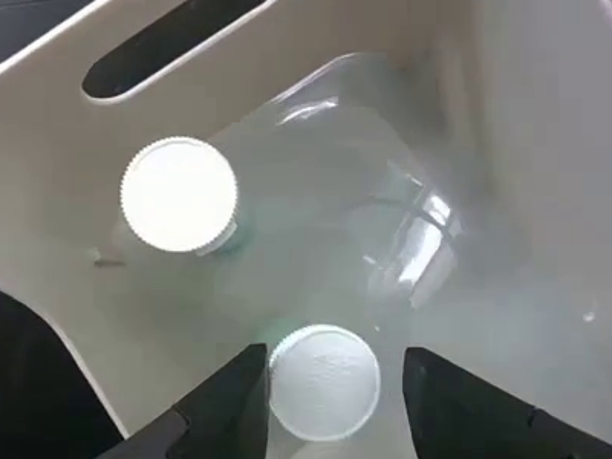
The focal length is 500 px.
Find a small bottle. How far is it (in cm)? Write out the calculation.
Pixel: (325, 381)
Edges: (325, 325), (325, 441)
Size in pixels = 441 - 325 = 116 px
Actual size: about 2.3 cm
Depth = focal length * actual size / size in pixels = 500 * 2.3 / 116 = 9.9 cm
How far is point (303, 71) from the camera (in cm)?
16.9
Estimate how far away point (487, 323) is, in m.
0.174
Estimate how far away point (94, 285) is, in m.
0.160
